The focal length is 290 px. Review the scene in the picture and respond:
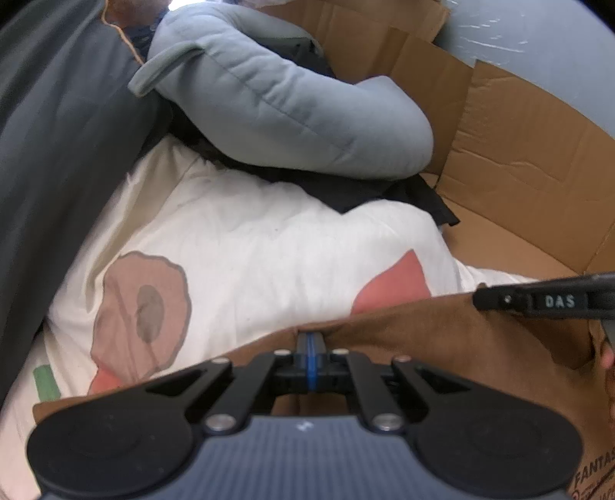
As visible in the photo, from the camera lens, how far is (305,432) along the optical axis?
0.184 ft

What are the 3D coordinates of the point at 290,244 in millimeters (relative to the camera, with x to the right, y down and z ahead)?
(-9, -15, 173)

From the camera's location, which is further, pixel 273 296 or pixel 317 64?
pixel 317 64

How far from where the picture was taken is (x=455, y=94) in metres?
0.27

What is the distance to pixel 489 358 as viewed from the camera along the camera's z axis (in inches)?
5.84

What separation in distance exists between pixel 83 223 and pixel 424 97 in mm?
380

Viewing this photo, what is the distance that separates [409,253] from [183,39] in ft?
0.74

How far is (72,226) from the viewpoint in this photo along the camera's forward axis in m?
0.15

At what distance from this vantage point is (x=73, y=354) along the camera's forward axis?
0.15 metres

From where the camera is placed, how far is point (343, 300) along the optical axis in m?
0.16

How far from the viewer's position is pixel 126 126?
161mm

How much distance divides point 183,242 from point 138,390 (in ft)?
0.41

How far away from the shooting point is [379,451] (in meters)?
0.05

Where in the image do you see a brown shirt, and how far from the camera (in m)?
(461, 338), 0.151 m

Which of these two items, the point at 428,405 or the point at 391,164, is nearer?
the point at 428,405

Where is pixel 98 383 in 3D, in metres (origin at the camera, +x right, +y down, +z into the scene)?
(-0.131, 0.072, 0.136)

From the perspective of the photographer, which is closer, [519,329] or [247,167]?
[519,329]

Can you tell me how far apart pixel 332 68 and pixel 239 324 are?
33.1 centimetres

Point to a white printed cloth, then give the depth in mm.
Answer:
(250, 250), 171 mm
